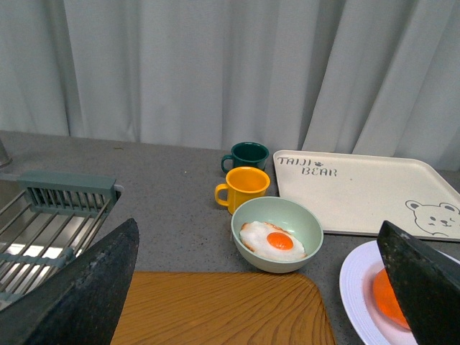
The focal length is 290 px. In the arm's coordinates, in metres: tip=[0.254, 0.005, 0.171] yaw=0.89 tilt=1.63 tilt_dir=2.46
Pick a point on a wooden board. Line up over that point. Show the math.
Wooden board: pixel (216, 310)
Where the gripper would land: below the picture
Offset right in the picture ≈ -0.018 m
Offset up in the picture ≈ 0.162 m
Picture right, in the arm's axes = (cos(yaw), sin(yaw)) = (cos(0.89), sin(0.89)) = (0.629, 0.777)
Picture up, in the arm's axes = (-sin(yaw), cos(yaw)) = (-0.777, 0.629)
Move = offset right × picture right + offset up × picture up = -0.018 × (0.629, 0.777) + 0.162 × (-0.777, 0.629) = (-0.137, 0.088) m
New position = tip + move = (0.254, 0.005) + (-0.137, 0.088) = (0.117, 0.093) m
Length of the move = √((-0.137)² + 0.088²) = 0.163 m
Lined up to begin with (within 0.02 m)? 0.163 ≥ 0.02, so no
